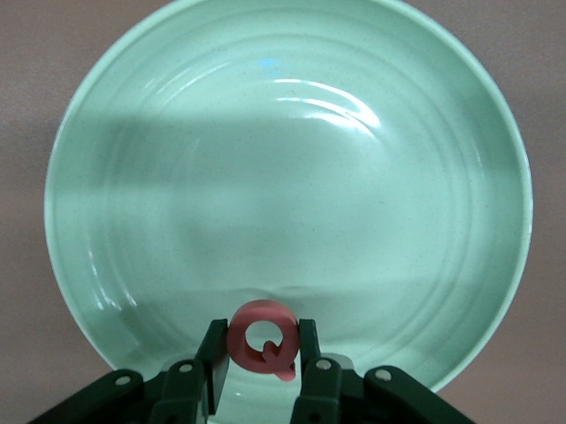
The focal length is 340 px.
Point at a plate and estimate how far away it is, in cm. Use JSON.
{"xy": [284, 176], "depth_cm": 15.5}
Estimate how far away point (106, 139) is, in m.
0.14
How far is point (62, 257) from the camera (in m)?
0.14
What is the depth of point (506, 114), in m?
0.12
